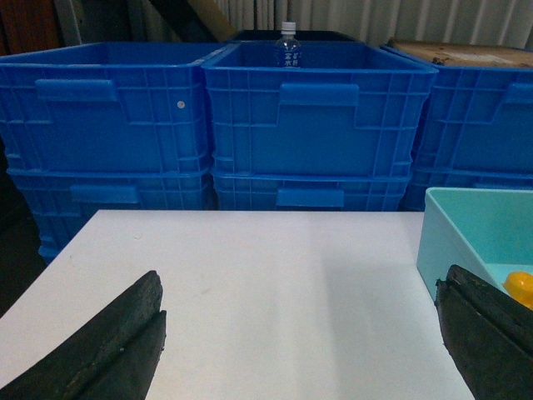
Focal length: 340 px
tool tip to the dark blue crate at (339, 116), distance please
[A] 60.7 inches
[B] 117.4 inches
[C] 31.3 inches
[D] 16.2 inches
Answer:
D
